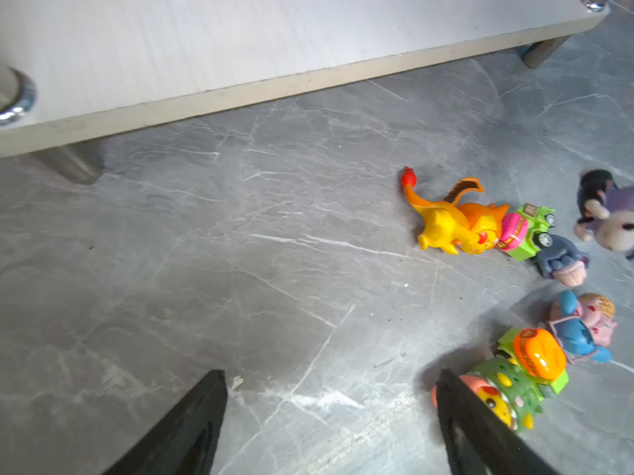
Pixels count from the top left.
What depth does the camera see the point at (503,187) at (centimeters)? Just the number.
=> 25.0
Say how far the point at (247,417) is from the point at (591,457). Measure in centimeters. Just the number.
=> 26.8
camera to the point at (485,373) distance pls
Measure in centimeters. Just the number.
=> 17.7
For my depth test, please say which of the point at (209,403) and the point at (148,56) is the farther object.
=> point at (148,56)
